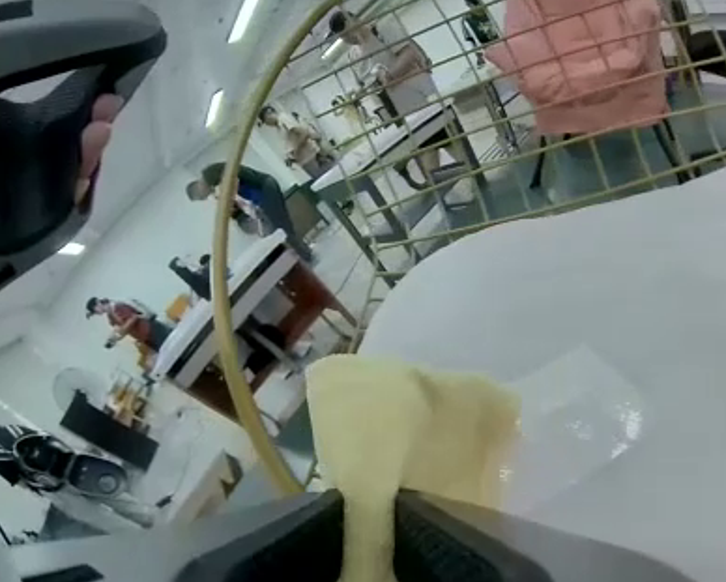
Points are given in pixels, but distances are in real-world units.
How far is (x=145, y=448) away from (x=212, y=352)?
2.799m

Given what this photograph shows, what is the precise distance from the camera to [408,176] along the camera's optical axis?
137.8 cm

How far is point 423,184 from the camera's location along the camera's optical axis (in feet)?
4.823

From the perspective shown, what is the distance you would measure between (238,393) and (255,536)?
11.8cm

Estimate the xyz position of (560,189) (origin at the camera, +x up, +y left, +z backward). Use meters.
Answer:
(0.463, -0.825, -1.047)

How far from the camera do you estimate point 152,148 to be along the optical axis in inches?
143.56

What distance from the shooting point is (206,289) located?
2.700ft

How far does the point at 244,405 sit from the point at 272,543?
116 millimetres

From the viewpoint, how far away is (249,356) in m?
1.198

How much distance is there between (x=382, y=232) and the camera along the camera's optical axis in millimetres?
1275

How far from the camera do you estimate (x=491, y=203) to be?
1313 millimetres

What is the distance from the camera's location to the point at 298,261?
3.118ft

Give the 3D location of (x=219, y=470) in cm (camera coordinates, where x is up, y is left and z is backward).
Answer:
(-93.7, 79.7, -123.4)

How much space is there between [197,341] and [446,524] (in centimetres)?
94.3

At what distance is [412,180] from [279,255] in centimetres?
82.9

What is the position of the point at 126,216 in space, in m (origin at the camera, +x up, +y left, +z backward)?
(1.465, 4.086, -4.171)

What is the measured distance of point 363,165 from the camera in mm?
1026
